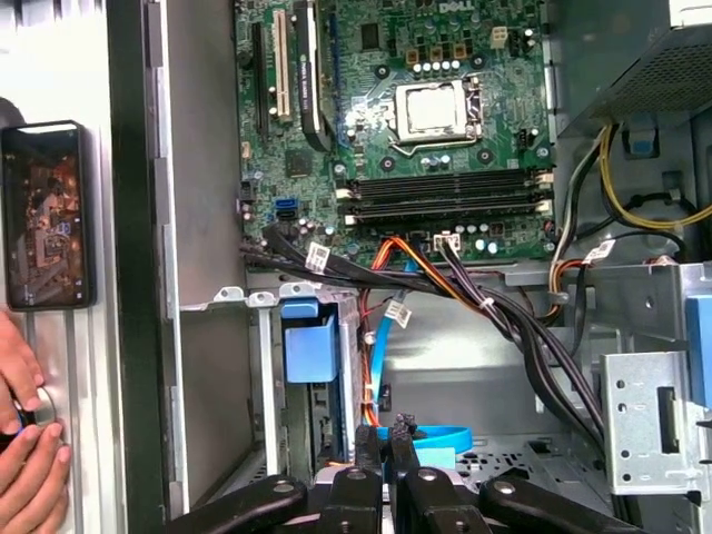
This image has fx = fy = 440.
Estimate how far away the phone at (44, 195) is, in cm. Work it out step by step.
Actual size ≈ 16.4 cm
Edges: (40, 124), (51, 308)
Size in pixels = sqrt((51 - 40)^2 + (308 - 124)^2) = 184 px
Depth = focal length * actual size / size in pixels = 440 * 16.4 / 184 = 39.2 cm
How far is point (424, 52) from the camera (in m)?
0.344
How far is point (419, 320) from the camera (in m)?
0.358
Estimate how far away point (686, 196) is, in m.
0.330
